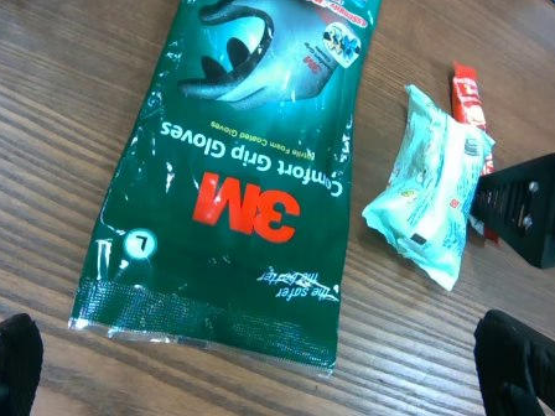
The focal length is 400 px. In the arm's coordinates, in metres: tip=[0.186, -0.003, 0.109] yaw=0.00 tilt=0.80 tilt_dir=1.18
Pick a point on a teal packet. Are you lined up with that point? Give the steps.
Teal packet: pixel (212, 274)
Spot straight below the gripper: (176, 317)
Error right in the image ≈ 0.017 m
Error up in the image ≈ 0.022 m
Image right, in the arm's axes = (cos(yaw), sin(yaw)) = (cos(0.00), sin(0.00)) = (1.000, 0.000)
Image up, in the arm's axes = (-sin(yaw), cos(yaw)) = (0.000, 1.000)
Move = error right * image right + error up * image up = 0.017 * (1.000, 0.000) + 0.022 * (0.000, 1.000) = (0.017, 0.022) m
New position = tip + move = (0.186, -0.003) + (0.017, 0.022) = (0.203, 0.019) m
Length of the move = sqrt(0.017^2 + 0.022^2) = 0.028 m
Lined up (within 0.02 m)? 0.028 >= 0.02, so no
